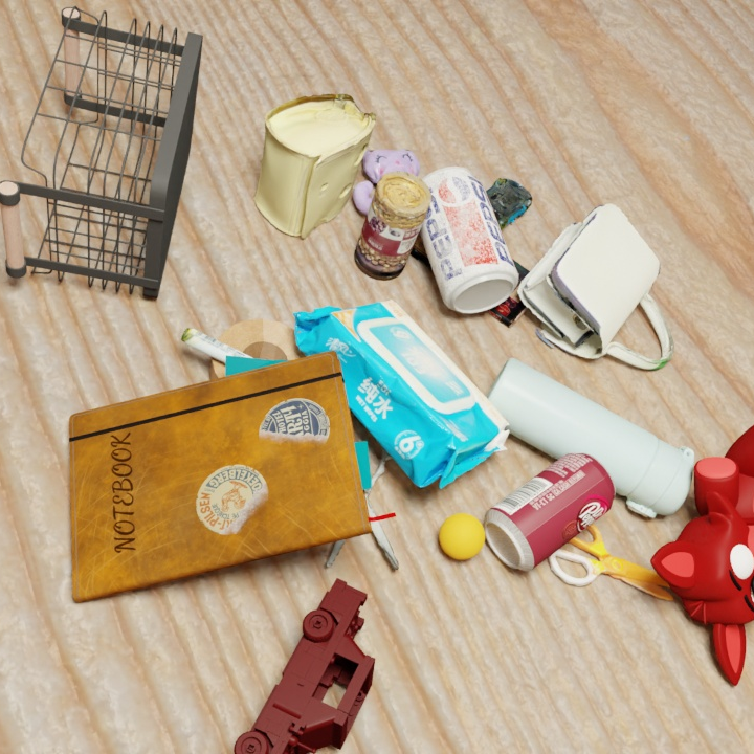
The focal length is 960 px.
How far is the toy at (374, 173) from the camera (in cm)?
104.5
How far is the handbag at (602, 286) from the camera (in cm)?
102.3
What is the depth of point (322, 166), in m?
0.935
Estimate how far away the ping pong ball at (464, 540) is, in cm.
83.5
